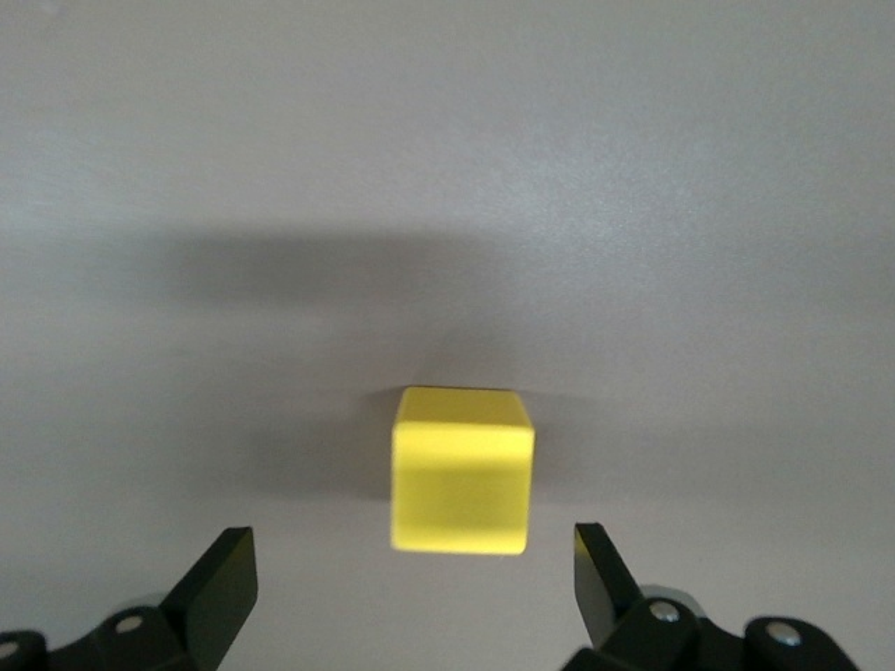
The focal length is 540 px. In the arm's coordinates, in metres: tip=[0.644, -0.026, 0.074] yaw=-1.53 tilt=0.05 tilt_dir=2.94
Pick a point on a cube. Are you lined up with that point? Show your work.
Cube: at (463, 470)
Where the gripper would land: (420, 491)
Offset right in the picture ≈ 0.015 m
Offset up in the picture ≈ 0.008 m
Picture right, in the arm's axes = (cos(yaw), sin(yaw)) = (cos(-1.53), sin(-1.53)) = (0.041, -0.999)
Picture up, in the arm's axes = (-sin(yaw), cos(yaw)) = (0.999, 0.041)
Move = offset right × picture right + offset up × picture up = 0.015 × (0.041, -0.999) + 0.008 × (0.999, 0.041) = (0.009, -0.015) m
Target = tip + move = (0.644, -0.026) + (0.009, -0.015) = (0.653, -0.041) m
Distance to move = √(0.009² + (-0.015)²) = 0.017 m
Lined up (within 0.02 m)? 0.017 < 0.02, so yes
